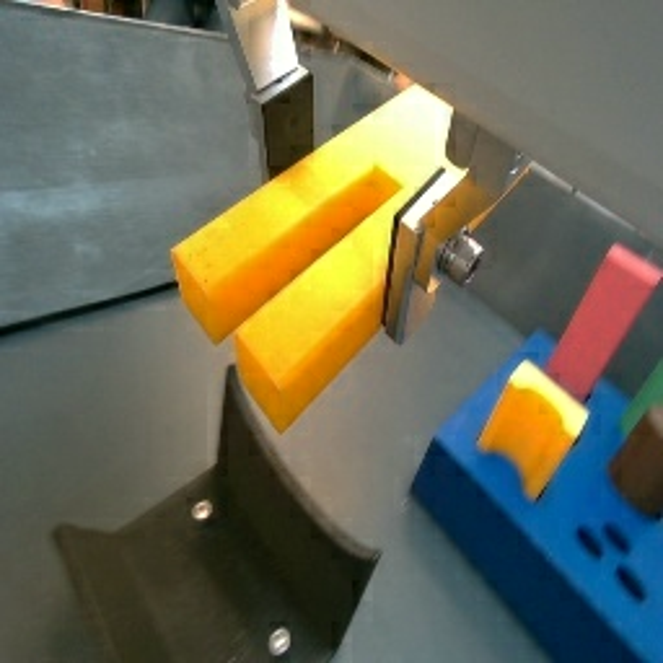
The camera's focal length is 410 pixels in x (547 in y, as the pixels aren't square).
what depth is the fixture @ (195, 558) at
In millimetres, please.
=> 238 millimetres
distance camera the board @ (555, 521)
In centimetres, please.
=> 27.3 centimetres
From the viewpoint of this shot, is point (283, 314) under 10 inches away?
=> yes
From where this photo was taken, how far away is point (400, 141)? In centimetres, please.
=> 14.7 centimetres
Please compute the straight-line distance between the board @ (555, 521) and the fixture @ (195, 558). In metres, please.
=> 0.236 metres
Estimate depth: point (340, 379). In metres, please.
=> 0.387 metres
